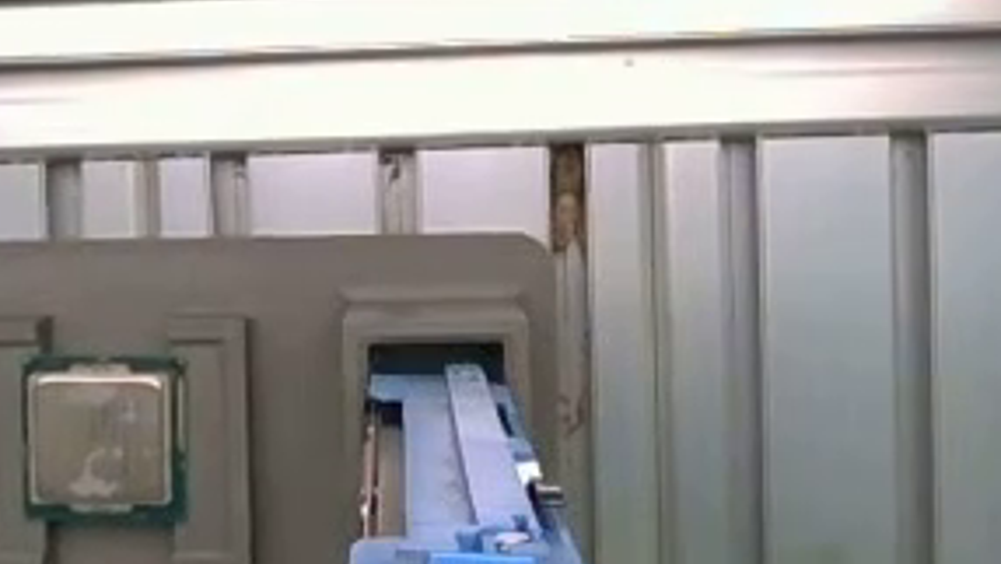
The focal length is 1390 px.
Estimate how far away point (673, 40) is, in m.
0.32
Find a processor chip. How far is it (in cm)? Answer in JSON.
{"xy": [99, 415], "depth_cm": 31.1}
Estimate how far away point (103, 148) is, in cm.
32.9
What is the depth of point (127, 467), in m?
0.31
